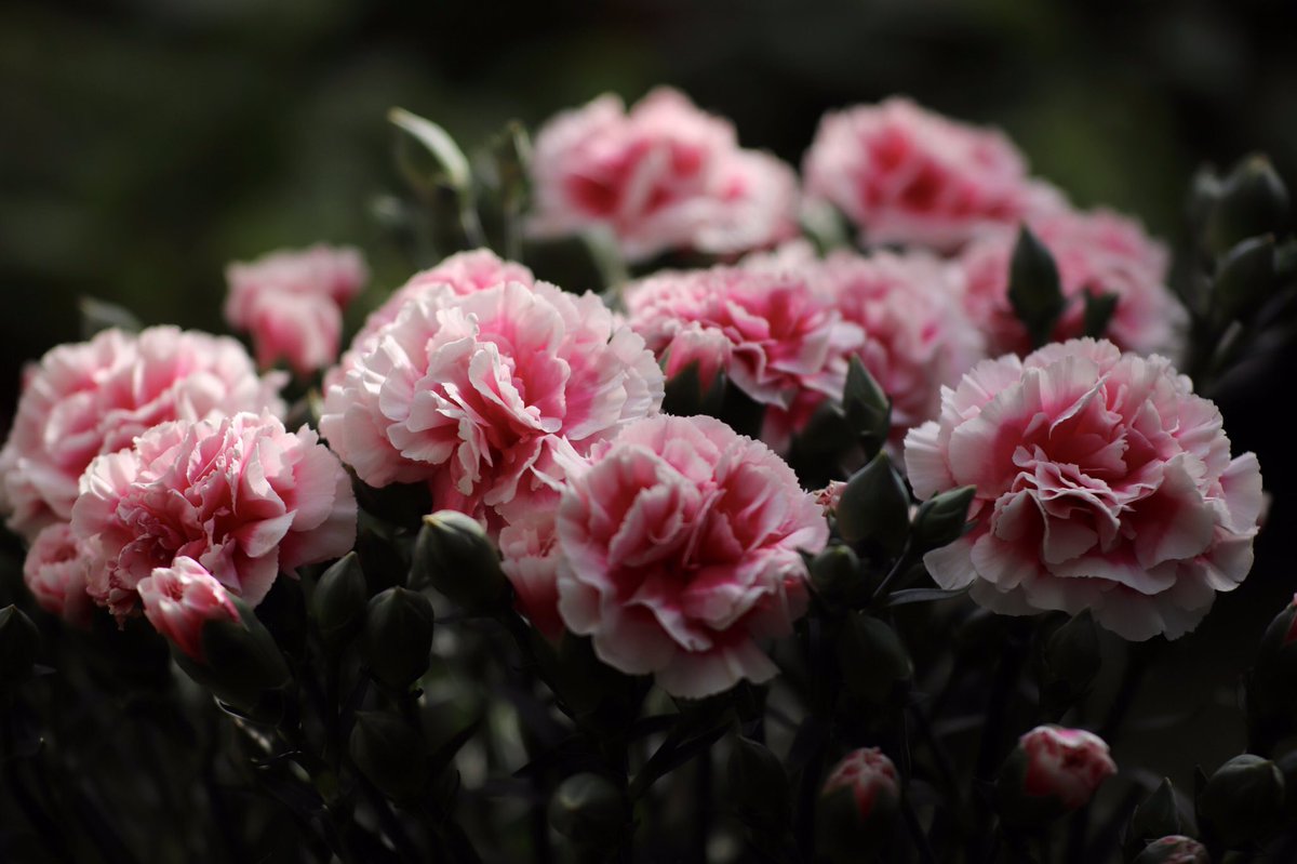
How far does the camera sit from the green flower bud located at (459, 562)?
around 28.4 cm
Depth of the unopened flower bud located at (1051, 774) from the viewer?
around 28.6 cm
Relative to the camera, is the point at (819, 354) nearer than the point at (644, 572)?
nope
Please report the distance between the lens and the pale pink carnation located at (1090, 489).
around 29.4 cm
